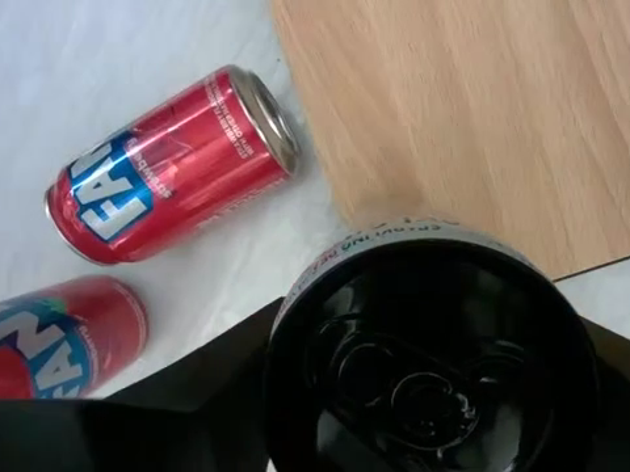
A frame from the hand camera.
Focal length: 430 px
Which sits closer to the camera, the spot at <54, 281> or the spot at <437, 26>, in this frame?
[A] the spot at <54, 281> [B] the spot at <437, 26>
B
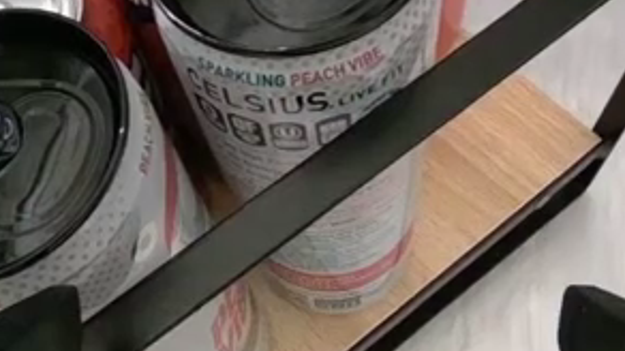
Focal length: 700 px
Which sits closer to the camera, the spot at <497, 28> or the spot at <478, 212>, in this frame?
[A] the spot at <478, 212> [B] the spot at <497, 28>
B
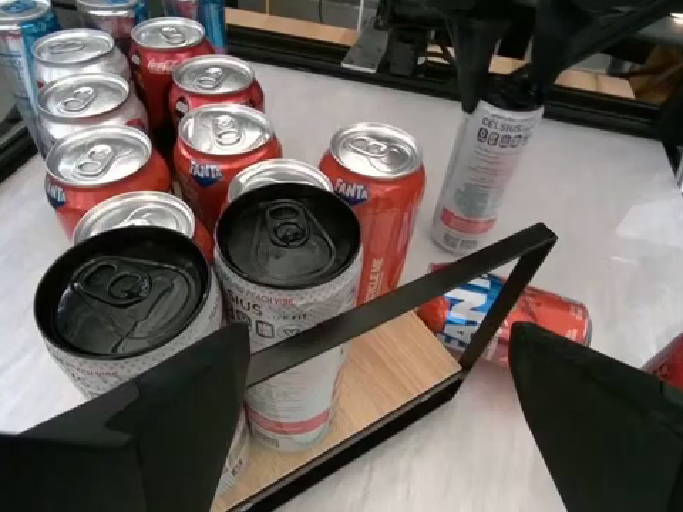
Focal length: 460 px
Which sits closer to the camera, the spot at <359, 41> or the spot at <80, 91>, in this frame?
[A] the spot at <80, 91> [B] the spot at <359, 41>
A
